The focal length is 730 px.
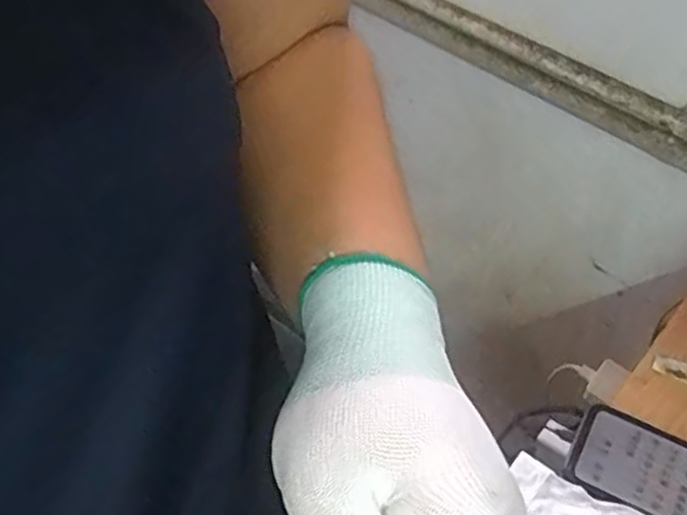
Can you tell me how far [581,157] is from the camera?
744mm

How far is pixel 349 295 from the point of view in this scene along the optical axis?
27.0 cm

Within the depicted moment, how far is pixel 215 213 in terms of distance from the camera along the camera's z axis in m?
0.272

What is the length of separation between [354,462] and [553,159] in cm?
63.2

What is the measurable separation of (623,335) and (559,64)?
1.114 feet

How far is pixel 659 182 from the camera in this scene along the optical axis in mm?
686

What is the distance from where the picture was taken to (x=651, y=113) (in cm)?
65.1

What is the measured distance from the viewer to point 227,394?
0.273 metres

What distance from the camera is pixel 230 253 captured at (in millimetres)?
272

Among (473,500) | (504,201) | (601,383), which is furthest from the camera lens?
(504,201)

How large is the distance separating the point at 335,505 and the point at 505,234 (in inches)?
29.32

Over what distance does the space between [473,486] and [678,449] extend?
43.9cm

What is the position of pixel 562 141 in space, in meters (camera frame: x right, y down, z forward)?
(0.233, -0.124, 0.749)

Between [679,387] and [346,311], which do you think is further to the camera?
[679,387]

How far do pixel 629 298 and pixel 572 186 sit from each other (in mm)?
154

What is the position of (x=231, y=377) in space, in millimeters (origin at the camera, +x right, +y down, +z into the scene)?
(-40, 44, 273)

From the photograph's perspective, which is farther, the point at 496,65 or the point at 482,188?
the point at 482,188

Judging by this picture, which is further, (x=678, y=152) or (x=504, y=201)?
(x=504, y=201)

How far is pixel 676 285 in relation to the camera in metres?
0.756

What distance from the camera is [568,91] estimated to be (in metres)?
0.698

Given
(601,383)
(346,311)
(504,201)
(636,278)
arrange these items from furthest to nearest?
(504,201), (636,278), (601,383), (346,311)

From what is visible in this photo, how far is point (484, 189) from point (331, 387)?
0.705 m

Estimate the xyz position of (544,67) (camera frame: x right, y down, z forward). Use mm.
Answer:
(200, -188, 702)
